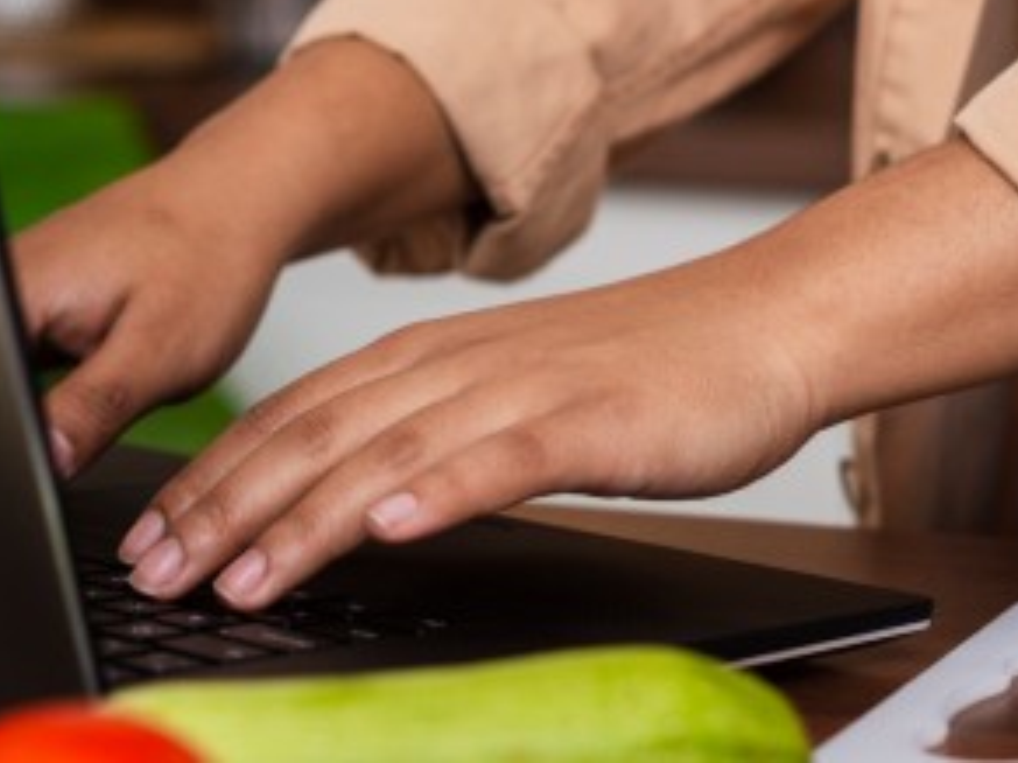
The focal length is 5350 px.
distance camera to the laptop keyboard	1.22 meters
